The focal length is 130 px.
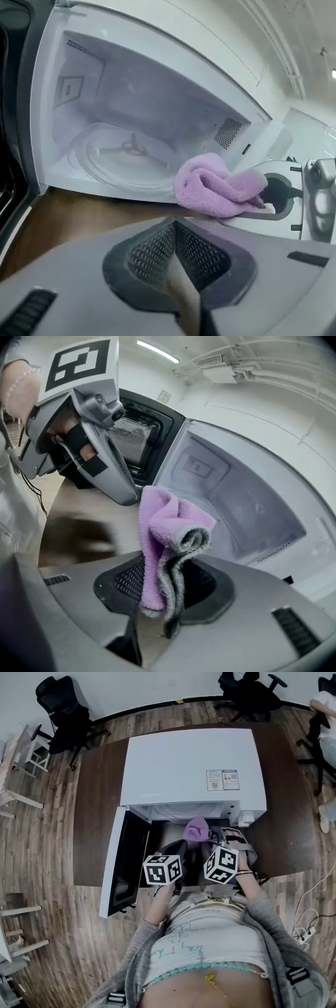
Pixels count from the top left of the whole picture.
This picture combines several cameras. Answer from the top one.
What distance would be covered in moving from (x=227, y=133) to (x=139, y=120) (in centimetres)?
28.6

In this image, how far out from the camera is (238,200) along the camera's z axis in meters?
0.12

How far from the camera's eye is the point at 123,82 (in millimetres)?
304

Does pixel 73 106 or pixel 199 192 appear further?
pixel 73 106

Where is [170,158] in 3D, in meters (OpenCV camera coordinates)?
(0.007, -0.025, 0.347)

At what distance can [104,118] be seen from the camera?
35.6cm

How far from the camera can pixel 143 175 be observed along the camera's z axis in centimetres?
24.7

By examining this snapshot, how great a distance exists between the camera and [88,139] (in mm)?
251

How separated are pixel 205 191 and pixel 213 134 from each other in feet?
0.62

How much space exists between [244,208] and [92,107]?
419mm

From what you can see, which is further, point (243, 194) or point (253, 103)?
point (253, 103)

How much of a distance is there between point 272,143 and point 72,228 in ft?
1.18

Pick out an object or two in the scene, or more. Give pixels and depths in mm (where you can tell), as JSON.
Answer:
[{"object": "cloth", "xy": [217, 184], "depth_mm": 120}, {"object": "glass turntable plate", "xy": [126, 159]}]

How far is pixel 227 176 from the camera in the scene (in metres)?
0.14

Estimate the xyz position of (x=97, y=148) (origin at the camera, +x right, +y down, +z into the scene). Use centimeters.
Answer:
(-14.6, -3.9, 24.0)

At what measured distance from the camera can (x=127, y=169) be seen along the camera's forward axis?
24.0 centimetres

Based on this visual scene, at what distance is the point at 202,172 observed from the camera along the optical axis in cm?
12.0

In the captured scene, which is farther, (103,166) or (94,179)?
(103,166)
